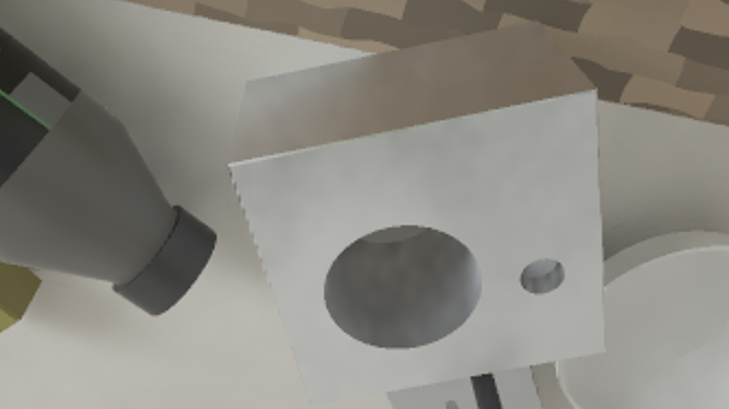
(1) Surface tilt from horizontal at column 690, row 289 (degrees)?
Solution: 0
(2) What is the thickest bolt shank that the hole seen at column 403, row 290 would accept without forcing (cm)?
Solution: 4.1
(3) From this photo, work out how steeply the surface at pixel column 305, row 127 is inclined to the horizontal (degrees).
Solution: 90
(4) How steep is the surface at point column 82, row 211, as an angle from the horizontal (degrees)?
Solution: 38
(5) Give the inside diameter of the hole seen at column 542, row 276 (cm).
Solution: 1.2
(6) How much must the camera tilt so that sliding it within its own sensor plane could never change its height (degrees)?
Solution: 33
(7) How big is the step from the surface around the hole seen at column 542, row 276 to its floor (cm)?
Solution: 0.7
